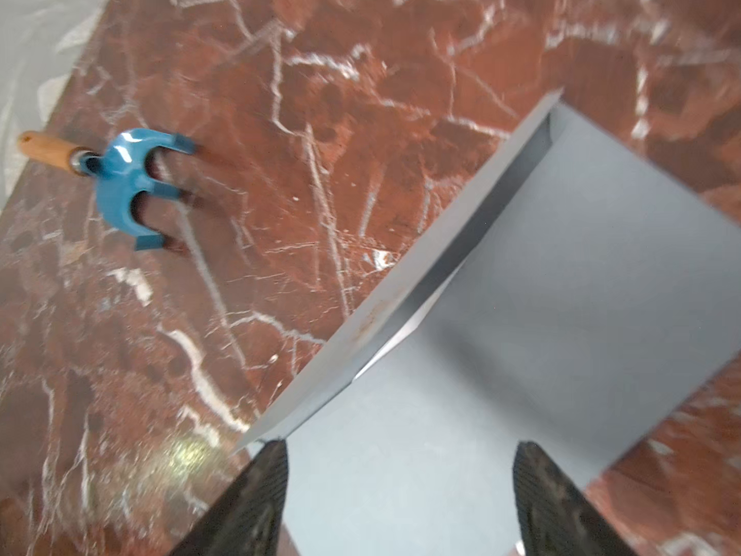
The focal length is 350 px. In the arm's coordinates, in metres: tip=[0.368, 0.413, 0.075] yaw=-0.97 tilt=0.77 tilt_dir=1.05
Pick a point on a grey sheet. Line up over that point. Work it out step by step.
Grey sheet: at (610, 293)
Spot straight below the gripper: (453, 415)
Offset right in the picture: about 0.063 m
Offset up in the picture: about 0.046 m
Picture right, in the arm's axes = (cos(yaw), sin(yaw)) = (cos(-0.97), sin(-0.97)) = (0.565, -0.825)
Picture up, in the arm's axes = (-sin(yaw), cos(yaw)) = (0.825, 0.565)
Move = offset right * picture right + offset up * picture up = 0.063 * (0.565, -0.825) + 0.046 * (0.825, 0.565) = (0.074, -0.026) m
New position = tip + move = (0.368, 0.413) + (0.074, -0.026) = (0.442, 0.387) m
Length of the move = sqrt(0.074^2 + (-0.026)^2) = 0.078 m
Lined up to begin with (within 0.02 m)? 0.078 >= 0.02, so no
